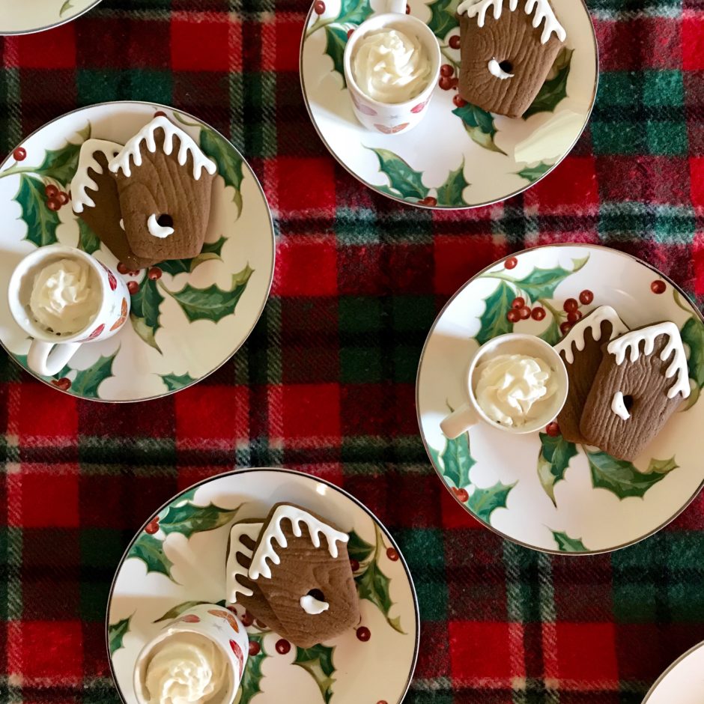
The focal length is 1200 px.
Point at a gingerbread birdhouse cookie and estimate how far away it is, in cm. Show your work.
Location: (163, 191)
Endpoints: (157, 117), (169, 258)
Apparent size = √((169 − 157)² + (258 − 117)²) = 142 px
Real size ≈ 9.6 cm
Distance = focal length × real size ÷ apparent size = 1200 × 9.6 ÷ 142 = 81.1 cm
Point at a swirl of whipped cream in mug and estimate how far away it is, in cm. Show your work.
Location: (514, 389)
Endpoints: (474, 392), (556, 385)
Apparent size = √((556 − 474)² + (392 − 385)²) = 82 px
Real size ≈ 5.5 cm
Distance = focal length × real size ÷ apparent size = 1200 × 5.5 ÷ 82 = 80.5 cm
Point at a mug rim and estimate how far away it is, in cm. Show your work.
Location: (25, 269)
Endpoints: (36, 339), (69, 245)
Apparent size = √((69 − 36)² + (339 − 245)²) = 100 px
Real size ≈ 6.5 cm
Distance = focal length × real size ÷ apparent size = 1200 × 6.5 ÷ 100 = 78.0 cm
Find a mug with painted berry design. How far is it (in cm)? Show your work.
Location: (64, 304)
Endpoints: (30, 368), (91, 256)
Apparent size = √((91 − 30)² + (368 − 256)²) = 128 px
Real size ≈ 8.4 cm
Distance = focal length × real size ÷ apparent size = 1200 × 8.4 ÷ 128 = 78.8 cm
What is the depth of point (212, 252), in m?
0.831
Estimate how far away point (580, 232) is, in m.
0.853
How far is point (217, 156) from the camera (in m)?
0.821
